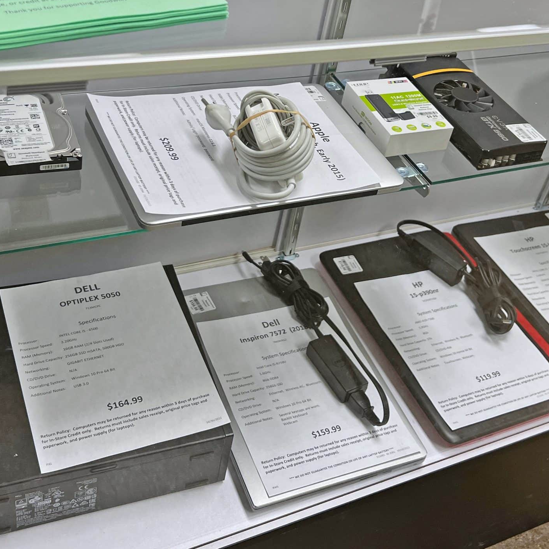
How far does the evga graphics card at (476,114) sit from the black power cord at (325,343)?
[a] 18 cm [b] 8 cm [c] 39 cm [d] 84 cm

c

